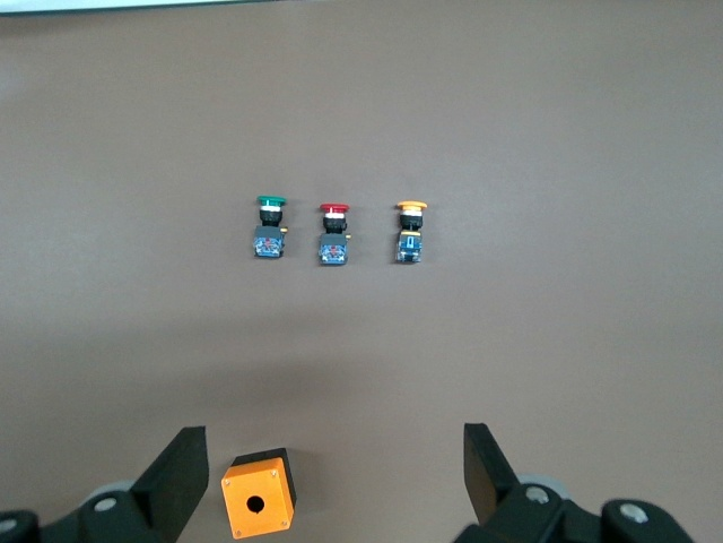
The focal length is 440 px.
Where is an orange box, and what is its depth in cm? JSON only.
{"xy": [257, 485], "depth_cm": 54.0}
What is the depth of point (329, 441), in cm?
60.1
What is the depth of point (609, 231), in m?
0.59
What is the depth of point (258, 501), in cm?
54.9
